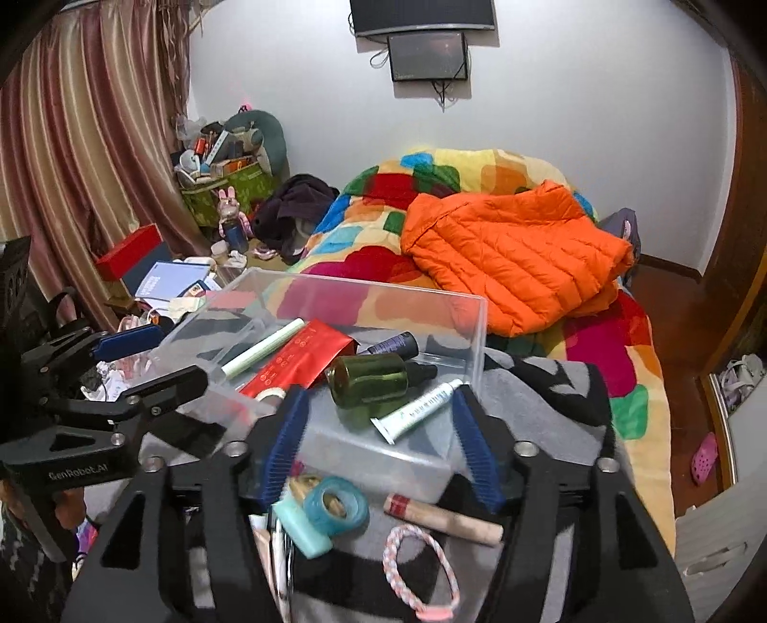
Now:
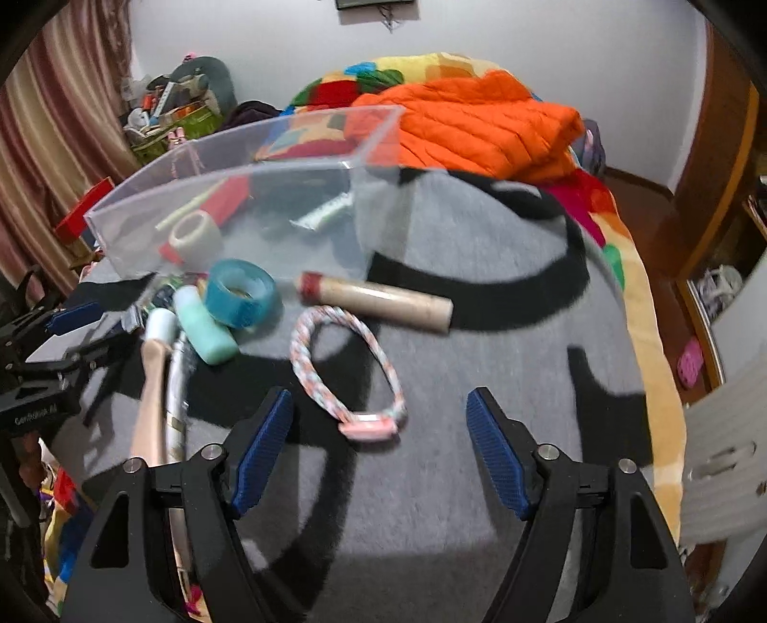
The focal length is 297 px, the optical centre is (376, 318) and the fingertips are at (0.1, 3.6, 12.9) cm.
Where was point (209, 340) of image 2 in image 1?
[311, 543]
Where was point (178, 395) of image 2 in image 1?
[283, 576]
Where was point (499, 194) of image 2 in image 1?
[555, 397]
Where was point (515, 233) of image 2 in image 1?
[562, 444]
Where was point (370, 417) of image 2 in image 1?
[436, 608]
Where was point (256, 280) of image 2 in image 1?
[351, 499]
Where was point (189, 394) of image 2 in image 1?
[291, 575]
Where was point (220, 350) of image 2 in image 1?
[320, 551]
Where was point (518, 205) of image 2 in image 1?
[570, 407]
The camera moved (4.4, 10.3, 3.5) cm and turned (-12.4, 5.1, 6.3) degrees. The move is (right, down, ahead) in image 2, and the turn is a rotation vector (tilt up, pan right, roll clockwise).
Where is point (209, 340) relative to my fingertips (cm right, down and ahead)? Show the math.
Match in image 1: (311, 543)
Lens distortion: too large to triangulate
Depth by eye ≈ 13.6 cm
Right of the camera ≈ -8.7 cm
Down from the camera ≈ 1.1 cm
From the fingertips = (right, down, depth) − fingertips = (-8.7, 1.1, 13.6) − (0.1, 3.6, 12.9) = (-8.8, -2.5, 0.7) cm
Between the fingers? no
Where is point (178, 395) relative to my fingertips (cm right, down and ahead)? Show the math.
Match in image 1: (283, 576)
Lens distortion: too large to triangulate
Depth by eye ≈ 12.0 cm
Right of the camera ≈ -9.9 cm
Down from the camera ≈ 3.9 cm
From the fingertips = (right, down, depth) − fingertips = (-9.9, 3.9, 12.0) − (0.1, 3.6, 12.9) = (-10.0, 0.3, -0.9) cm
Between the fingers? no
